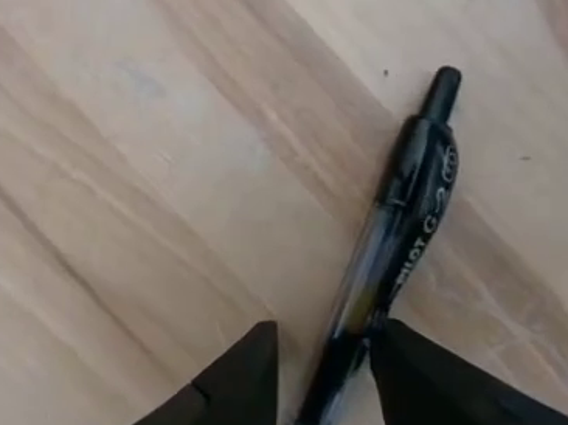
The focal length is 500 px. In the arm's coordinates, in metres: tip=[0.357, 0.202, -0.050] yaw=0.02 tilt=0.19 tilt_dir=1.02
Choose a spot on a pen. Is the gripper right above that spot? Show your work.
Pen: at (391, 267)
Spot straight below the gripper: (327, 339)
Gap right in the image ≈ 0.011 m
Gap up in the image ≈ 0.018 m
Image right, in the arm's axes = (cos(yaw), sin(yaw)) = (cos(0.02), sin(0.02)) = (1.000, 0.020)
Image up, in the arm's axes = (-sin(yaw), cos(yaw)) = (-0.020, 1.000)
Move = gap right × image right + gap up × image up = 0.011 × (1.000, 0.020) + 0.018 × (-0.020, 1.000) = (0.011, 0.018) m
New position = tip + move = (0.357, 0.202) + (0.011, 0.018) = (0.368, 0.220) m
Distance to move = √(0.011² + 0.018²) = 0.021 m
Lined up (within 0.02 m)? 0.021 ≥ 0.02, so no
